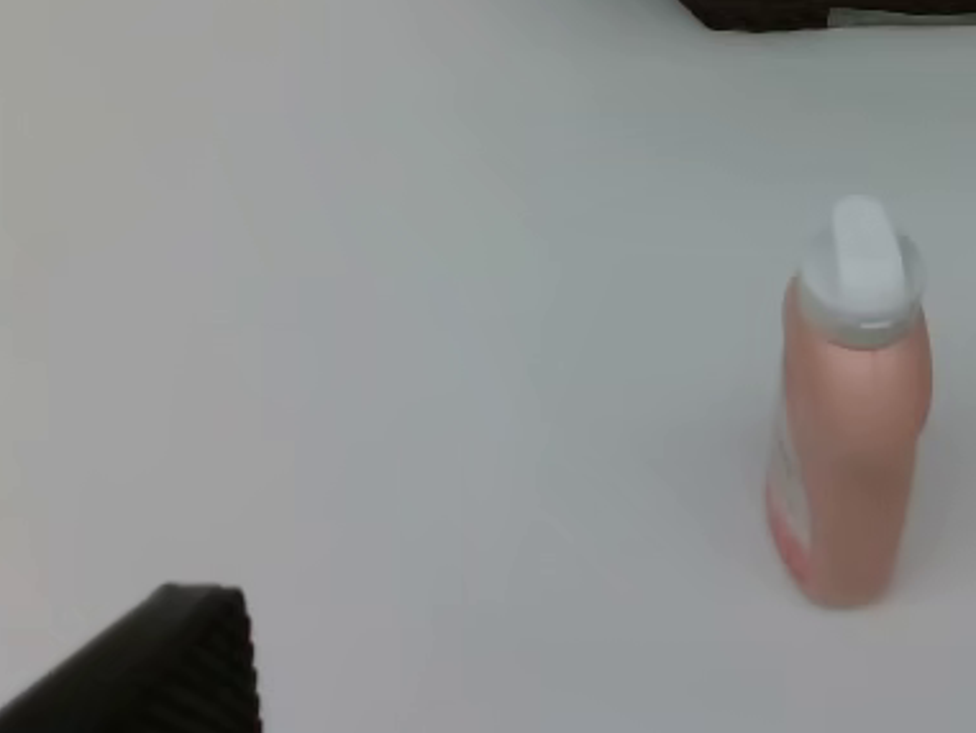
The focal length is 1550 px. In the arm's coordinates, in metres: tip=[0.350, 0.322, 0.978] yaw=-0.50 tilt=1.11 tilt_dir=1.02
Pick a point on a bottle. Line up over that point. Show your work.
Bottle: pixel (856, 442)
Where the gripper would land: below the picture
Error right in the picture ≈ 0.045 m
Error up in the picture ≈ 0.132 m
Picture right, in the arm's axes = (cos(yaw), sin(yaw)) = (cos(-0.50), sin(-0.50)) = (0.878, -0.479)
Picture up, in the arm's axes = (-sin(yaw), cos(yaw)) = (0.479, 0.878)
Move = error right × picture right + error up × picture up = 0.045 × (0.878, -0.479) + 0.132 × (0.479, 0.878) = (0.103, 0.094) m
New position = tip + move = (0.350, 0.322) + (0.103, 0.094) = (0.453, 0.416) m
Distance to move = √(0.103² + 0.094²) = 0.139 m
Lined up before moving (within 0.02 m)? 0.139 ≥ 0.02, so no
